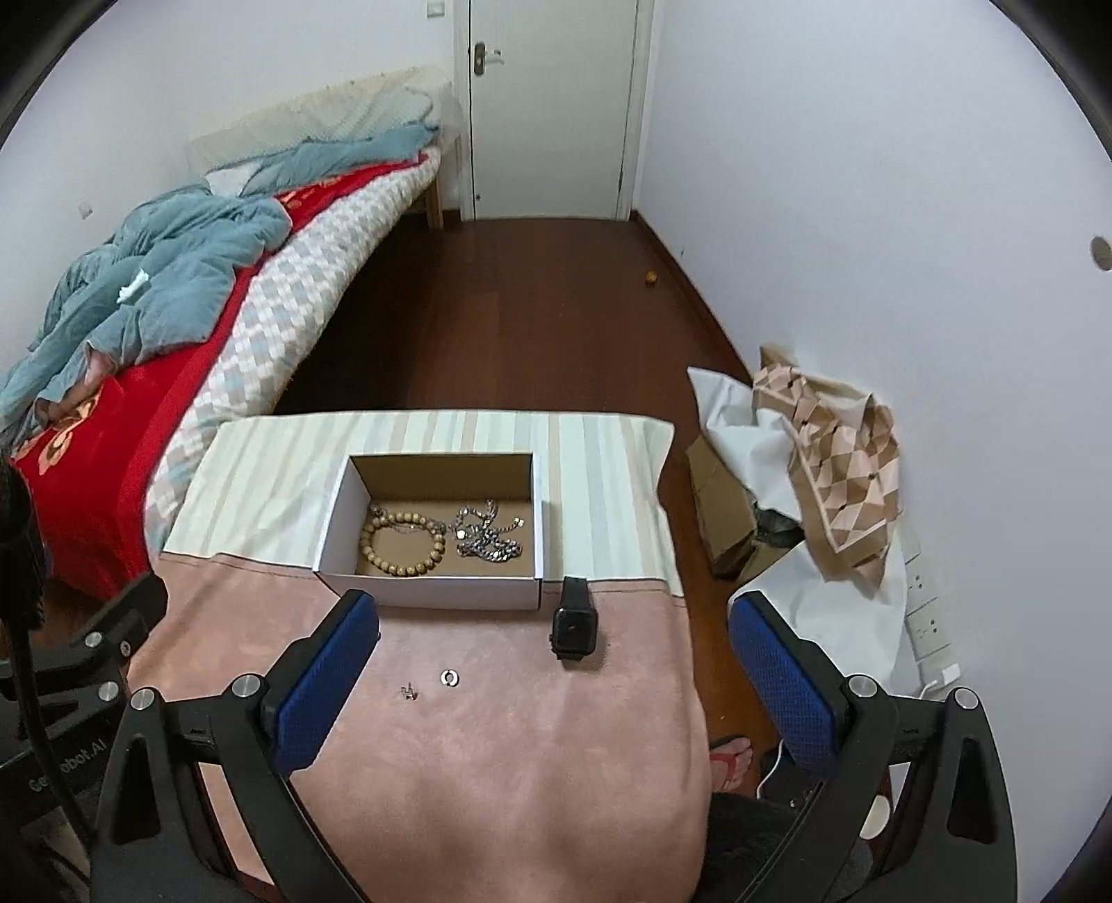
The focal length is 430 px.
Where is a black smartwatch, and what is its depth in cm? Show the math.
Position in the image: (575, 626)
Edges: (552, 617), (597, 622)
Span in pixels = √((597 - 552)² + (622 - 617)²) = 45 px
Real span ≈ 3.4 cm
Depth = focal length · real span / span in pixels = 430 · 3.4 / 45 = 32.5 cm
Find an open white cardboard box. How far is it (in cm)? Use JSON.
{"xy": [430, 589], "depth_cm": 31.2}
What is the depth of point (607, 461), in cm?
46.2
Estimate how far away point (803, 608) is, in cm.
63.4
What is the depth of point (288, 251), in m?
0.736
